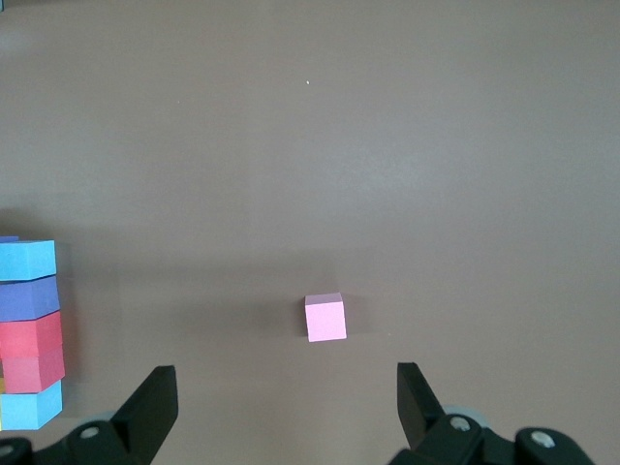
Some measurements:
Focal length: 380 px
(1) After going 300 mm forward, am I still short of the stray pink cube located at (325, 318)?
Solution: Yes.
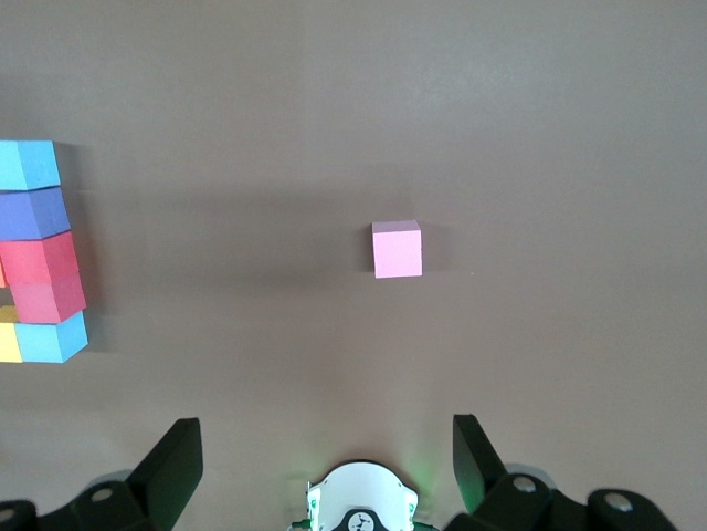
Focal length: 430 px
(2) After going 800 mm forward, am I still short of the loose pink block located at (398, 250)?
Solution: No.
